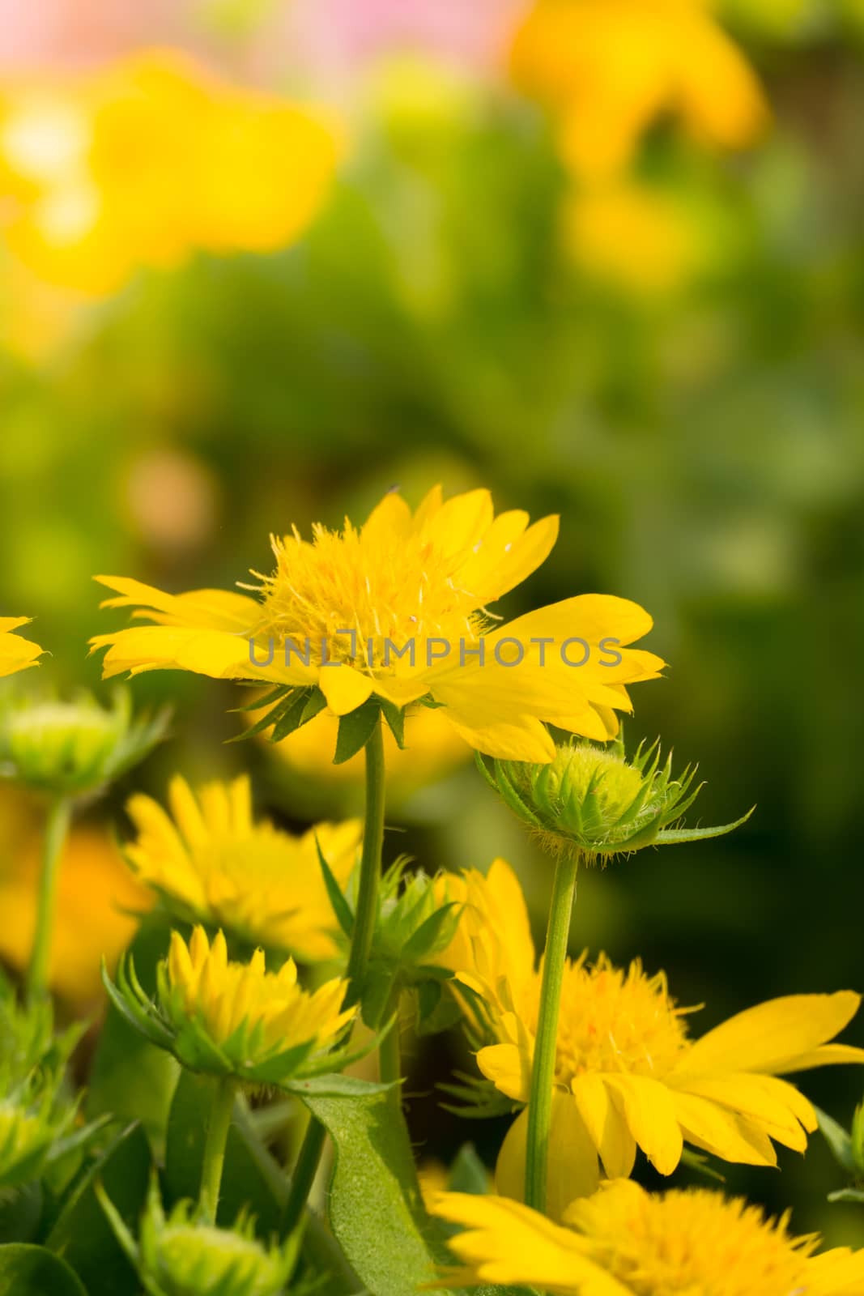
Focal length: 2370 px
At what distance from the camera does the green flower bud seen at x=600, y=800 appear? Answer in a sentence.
The green flower bud seen at x=600, y=800 has a depth from the camera of 284 mm.
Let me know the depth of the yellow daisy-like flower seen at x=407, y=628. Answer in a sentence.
The camera's distance to the yellow daisy-like flower seen at x=407, y=628 comes out to 317 mm.
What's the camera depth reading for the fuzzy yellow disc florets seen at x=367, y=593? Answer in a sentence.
The camera's distance to the fuzzy yellow disc florets seen at x=367, y=593 comes out to 318 mm.
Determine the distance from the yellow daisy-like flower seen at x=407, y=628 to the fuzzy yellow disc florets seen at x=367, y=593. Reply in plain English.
Straight-line distance, the yellow daisy-like flower seen at x=407, y=628 to the fuzzy yellow disc florets seen at x=367, y=593: 7 mm.
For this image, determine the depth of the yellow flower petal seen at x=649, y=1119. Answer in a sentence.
The distance between the lens and the yellow flower petal seen at x=649, y=1119 is 280 mm.
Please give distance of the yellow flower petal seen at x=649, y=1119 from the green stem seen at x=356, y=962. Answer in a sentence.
Measured point to point, the yellow flower petal seen at x=649, y=1119 and the green stem seen at x=356, y=962 are 39 mm apart.
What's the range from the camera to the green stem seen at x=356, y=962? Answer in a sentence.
The z-distance from the camera to the green stem seen at x=356, y=962 is 284 mm.
